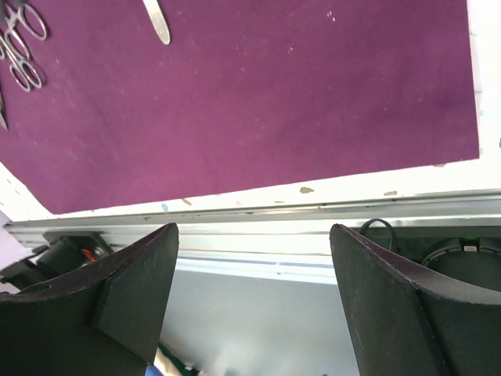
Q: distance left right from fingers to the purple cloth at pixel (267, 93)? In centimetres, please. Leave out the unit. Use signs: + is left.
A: -0.9
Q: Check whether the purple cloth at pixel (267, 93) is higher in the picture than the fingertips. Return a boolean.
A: true
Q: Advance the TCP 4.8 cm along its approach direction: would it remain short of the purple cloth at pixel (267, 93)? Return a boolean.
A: true
